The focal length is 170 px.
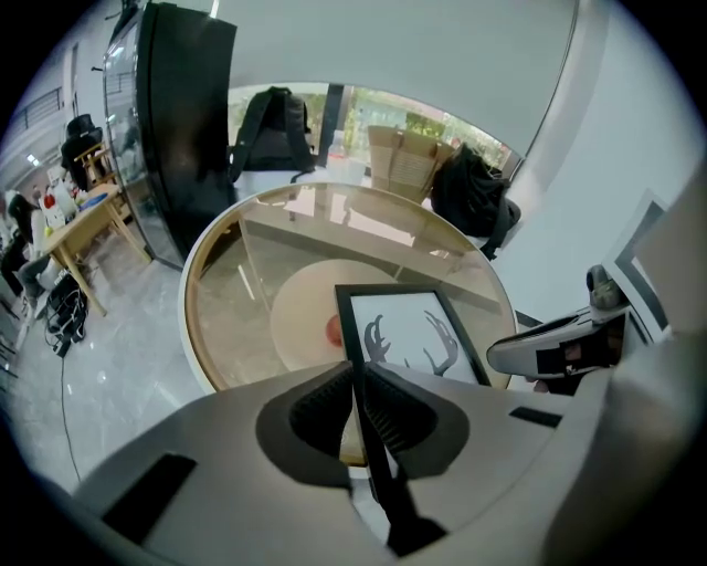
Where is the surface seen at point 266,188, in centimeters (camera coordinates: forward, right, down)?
(64.5, -40.0, -41.4)

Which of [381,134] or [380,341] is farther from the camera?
[381,134]

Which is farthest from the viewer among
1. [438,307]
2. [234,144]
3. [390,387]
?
[234,144]

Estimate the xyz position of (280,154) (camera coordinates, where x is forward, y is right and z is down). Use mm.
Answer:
(549, -307, -513)

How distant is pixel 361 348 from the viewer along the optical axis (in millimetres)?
143

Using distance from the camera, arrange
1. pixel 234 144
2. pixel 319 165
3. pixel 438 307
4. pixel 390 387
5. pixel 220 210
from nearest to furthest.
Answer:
pixel 390 387 < pixel 438 307 < pixel 234 144 < pixel 220 210 < pixel 319 165

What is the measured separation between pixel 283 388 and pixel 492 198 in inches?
28.83

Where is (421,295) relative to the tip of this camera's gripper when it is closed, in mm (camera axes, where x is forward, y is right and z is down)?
(78, 69, -35)

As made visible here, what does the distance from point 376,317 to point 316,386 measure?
0.308 ft

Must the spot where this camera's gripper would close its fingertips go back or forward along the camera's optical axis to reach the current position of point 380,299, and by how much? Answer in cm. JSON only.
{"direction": "forward", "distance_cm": 6.1}

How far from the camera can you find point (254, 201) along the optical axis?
31.4 centimetres

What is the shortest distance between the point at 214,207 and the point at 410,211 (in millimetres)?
813

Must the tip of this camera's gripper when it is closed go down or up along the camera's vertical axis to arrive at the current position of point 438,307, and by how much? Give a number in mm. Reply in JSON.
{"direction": "up", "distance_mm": 22}

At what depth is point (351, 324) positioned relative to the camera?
0.156 meters

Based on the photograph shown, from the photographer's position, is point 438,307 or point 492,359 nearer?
point 492,359

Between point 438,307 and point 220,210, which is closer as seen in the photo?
point 438,307

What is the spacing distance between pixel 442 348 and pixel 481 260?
13.46 inches

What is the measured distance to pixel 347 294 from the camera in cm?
16.8

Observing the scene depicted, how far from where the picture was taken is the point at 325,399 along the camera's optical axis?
3.00 inches

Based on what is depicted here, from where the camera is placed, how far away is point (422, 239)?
0.510 m

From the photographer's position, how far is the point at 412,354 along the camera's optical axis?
14.1 centimetres

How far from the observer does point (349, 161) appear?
0.581 meters

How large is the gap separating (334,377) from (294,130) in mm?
827

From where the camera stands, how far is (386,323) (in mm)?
154

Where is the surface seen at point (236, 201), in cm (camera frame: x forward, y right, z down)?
(72.6, -62.7, -41.5)

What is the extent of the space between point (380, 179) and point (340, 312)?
623 millimetres

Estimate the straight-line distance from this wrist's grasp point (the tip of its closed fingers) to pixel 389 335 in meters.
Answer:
0.045
